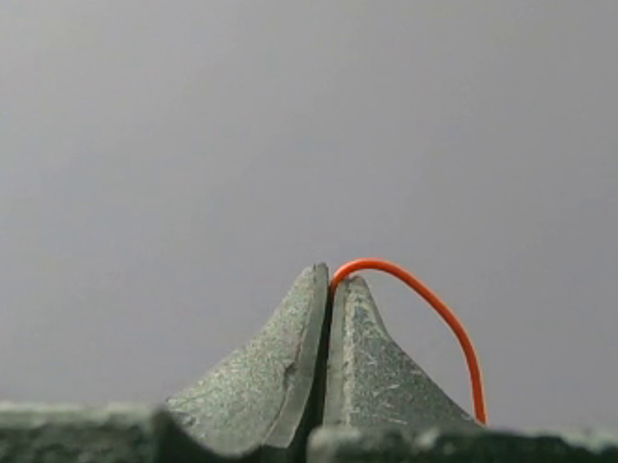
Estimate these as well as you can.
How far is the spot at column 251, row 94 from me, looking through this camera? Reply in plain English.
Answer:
The range from the camera to the spot at column 251, row 94 is 0.593 m.
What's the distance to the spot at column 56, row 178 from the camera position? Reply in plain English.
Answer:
The z-distance from the camera to the spot at column 56, row 178 is 0.596 m.
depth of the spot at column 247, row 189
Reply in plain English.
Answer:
The z-distance from the camera to the spot at column 247, row 189 is 0.585 m.
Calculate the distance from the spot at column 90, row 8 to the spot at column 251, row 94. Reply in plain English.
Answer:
The segment joining the spot at column 90, row 8 and the spot at column 251, row 94 has a length of 0.153 m.
